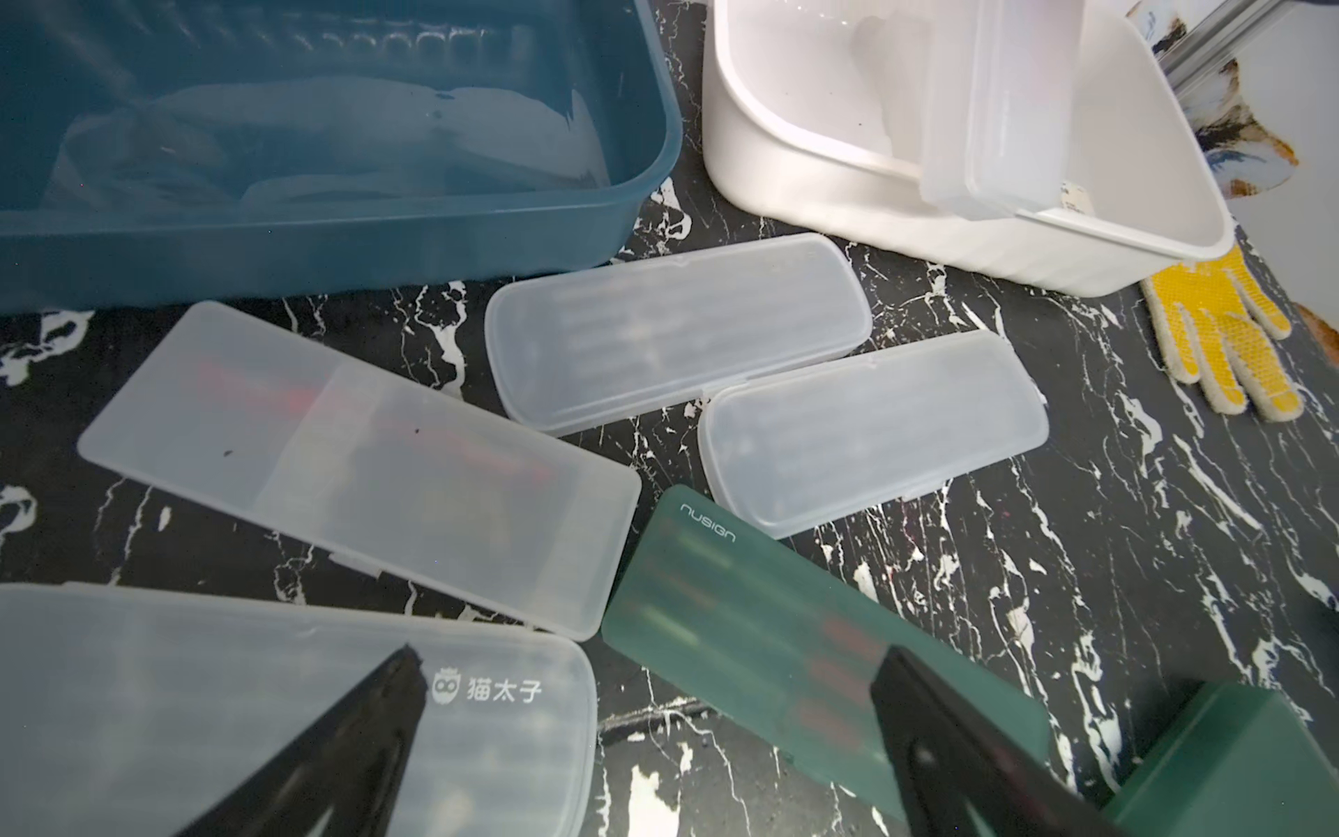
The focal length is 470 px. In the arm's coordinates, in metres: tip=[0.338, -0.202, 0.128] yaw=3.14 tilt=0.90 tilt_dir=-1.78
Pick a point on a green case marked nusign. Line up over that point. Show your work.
Green case marked nusign: at (761, 615)
Going straight down, the gripper lands at: (586, 646)
Gap right in the picture ~ 0.070 m
Gap up in the picture ~ 0.010 m
Picture right, in the arm's axes = (cos(yaw), sin(yaw)) = (cos(3.14), sin(3.14)) = (-1.000, 0.002)
Picture up, in the arm's axes = (-sin(yaw), cos(yaw)) = (-0.002, -1.000)
Move = gap right * picture right + gap up * picture up = 0.070 * (-1.000, 0.002) + 0.010 * (-0.002, -1.000) = (-0.070, -0.010) m
New position = tip + move = (0.338, -0.202) + (-0.070, -0.010) = (0.268, -0.212) m
Length of the move = sqrt((-0.070)**2 + (-0.010)**2) = 0.071 m
Lined up before moving (within 0.02 m)? 0.071 >= 0.02, so no
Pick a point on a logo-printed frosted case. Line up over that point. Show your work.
Logo-printed frosted case: at (217, 689)
Going straight down, the gripper lands at: (586, 646)
Gap right in the picture ~ -0.130 m
Gap up in the picture ~ -0.011 m
Picture right, in the arm's axes = (cos(yaw), sin(yaw)) = (cos(3.14), sin(3.14)) = (-1.000, 0.002)
Picture up, in the arm's axes = (-sin(yaw), cos(yaw)) = (-0.002, -1.000)
Move = gap right * picture right + gap up * picture up = -0.130 * (-1.000, 0.002) + (-0.011) * (-0.002, -1.000) = (0.130, 0.011) m
New position = tip + move = (0.338, -0.202) + (0.130, 0.011) = (0.468, -0.191) m
Length of the move = sqrt(0.130**2 + 0.011**2) = 0.130 m
Lined up before moving (within 0.02 m)? 0.130 >= 0.02, so no
